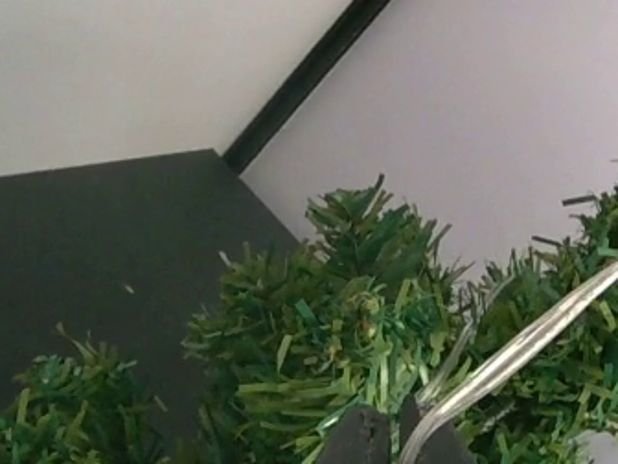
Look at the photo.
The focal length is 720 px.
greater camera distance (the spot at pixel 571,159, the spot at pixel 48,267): the spot at pixel 571,159
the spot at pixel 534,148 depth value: 33.8 inches
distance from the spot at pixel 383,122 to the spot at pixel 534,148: 7.8 inches
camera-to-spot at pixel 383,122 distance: 36.8 inches
